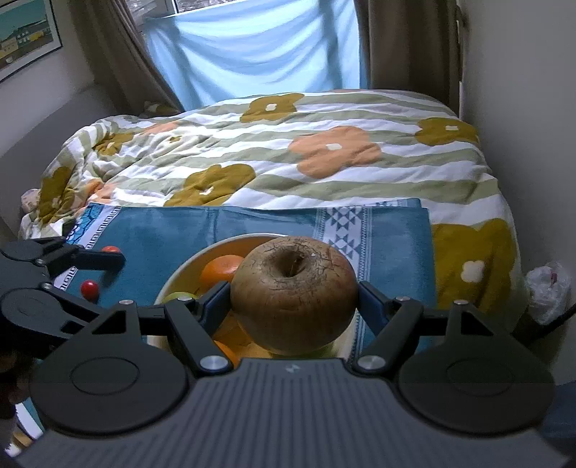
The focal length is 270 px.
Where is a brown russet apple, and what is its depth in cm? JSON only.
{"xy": [293, 293], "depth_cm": 11.1}
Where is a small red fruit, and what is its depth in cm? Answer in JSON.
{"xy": [89, 288], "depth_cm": 29.4}
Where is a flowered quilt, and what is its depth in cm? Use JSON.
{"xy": [288, 155], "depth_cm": 80.9}
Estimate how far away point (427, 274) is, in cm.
24.6
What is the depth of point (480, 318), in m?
0.070
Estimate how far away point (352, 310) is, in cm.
11.9
